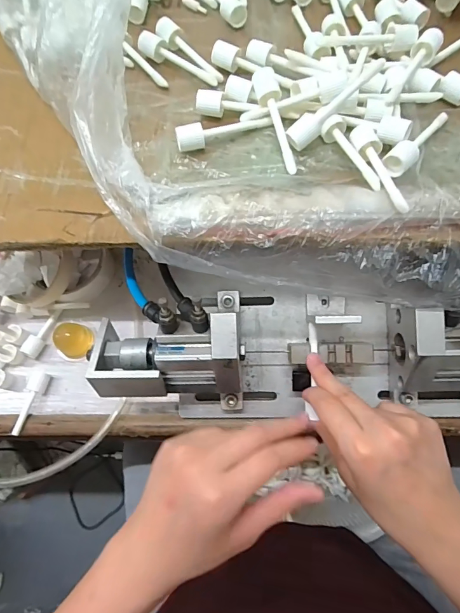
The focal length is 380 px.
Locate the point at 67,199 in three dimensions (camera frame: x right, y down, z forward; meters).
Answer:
(-0.131, -0.086, 0.308)

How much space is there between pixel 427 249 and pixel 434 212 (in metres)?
0.025

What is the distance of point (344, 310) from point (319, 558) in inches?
10.43

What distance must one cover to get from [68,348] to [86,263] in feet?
0.346

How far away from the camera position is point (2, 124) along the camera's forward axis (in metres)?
0.342

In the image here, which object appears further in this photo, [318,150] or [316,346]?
[316,346]

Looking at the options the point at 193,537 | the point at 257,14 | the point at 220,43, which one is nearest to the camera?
the point at 193,537

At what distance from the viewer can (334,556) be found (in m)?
0.404

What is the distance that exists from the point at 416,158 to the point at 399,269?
8.4cm

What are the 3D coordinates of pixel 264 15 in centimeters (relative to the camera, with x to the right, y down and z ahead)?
(3.3, -27.4, 36.1)

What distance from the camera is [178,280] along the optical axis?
1.215 feet

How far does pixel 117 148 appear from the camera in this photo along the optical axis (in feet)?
0.959

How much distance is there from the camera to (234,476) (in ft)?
0.755

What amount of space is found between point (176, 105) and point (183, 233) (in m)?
0.139

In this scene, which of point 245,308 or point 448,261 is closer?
point 448,261

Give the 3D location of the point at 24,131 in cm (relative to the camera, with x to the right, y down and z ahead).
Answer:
(-18.2, -15.6, 34.0)

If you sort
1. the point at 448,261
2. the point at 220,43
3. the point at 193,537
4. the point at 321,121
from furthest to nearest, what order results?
1. the point at 220,43
2. the point at 321,121
3. the point at 448,261
4. the point at 193,537

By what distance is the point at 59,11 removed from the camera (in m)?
0.308

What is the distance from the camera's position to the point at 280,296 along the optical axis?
0.365m

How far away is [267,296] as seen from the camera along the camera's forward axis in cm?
36.6

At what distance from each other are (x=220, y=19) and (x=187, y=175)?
0.584 feet

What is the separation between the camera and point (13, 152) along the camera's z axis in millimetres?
332

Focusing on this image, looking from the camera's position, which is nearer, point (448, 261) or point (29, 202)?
point (448, 261)
